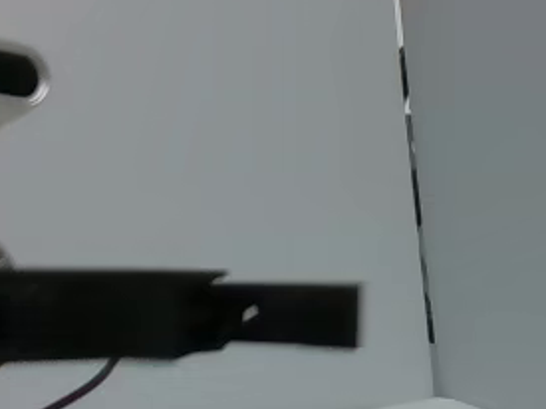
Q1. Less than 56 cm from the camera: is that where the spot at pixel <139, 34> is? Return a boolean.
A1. false

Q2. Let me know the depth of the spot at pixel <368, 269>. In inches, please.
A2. That's 36.8 in.

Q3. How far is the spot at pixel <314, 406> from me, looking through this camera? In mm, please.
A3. Approximately 928 mm.

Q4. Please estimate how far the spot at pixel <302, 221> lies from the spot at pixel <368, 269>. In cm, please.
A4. Just about 6.7 cm.

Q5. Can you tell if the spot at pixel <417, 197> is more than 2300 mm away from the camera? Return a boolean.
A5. false

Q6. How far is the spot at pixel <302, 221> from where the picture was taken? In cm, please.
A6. Roughly 91.6 cm.

